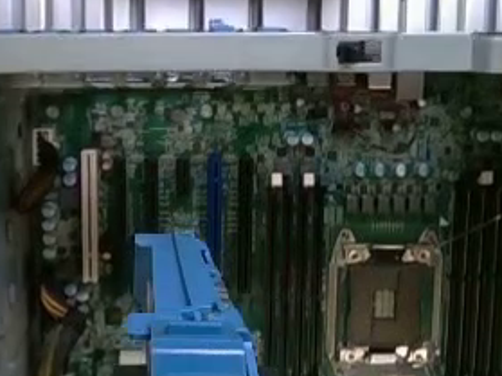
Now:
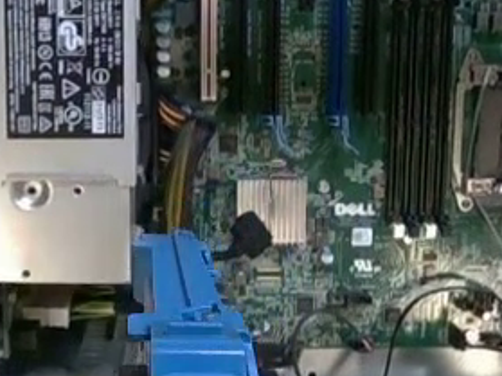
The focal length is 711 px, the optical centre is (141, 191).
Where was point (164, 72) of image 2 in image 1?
[50, 254]
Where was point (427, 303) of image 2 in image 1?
out of view
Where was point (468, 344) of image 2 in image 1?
out of view
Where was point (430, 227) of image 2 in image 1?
out of view
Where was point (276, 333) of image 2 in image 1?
out of view
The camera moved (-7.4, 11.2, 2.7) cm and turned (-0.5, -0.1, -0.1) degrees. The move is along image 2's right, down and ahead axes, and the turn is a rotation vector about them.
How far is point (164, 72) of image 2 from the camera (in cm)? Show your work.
In image 1: (50, 254)
Lens distortion: small
With the camera's turn undone = (50, 254) rotated by (0.5, 0.1, 0.1) degrees = (51, 248)
Parallax in y = 248 - 72 = 176 px
Pixels from centre = 248 - 191 = 57 px
Depth = (focal length · move down - pixels from centre · move ahead) / parallax = (711 · 11.2 - 57 · 2.7) / 176 = (7963.2 - 153.9) / 176 = 7809.3 / 176 = 44.4 cm
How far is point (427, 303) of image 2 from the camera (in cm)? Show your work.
In image 1: out of view, so can't triangulate
Estimated depth ≈ 47.0 cm
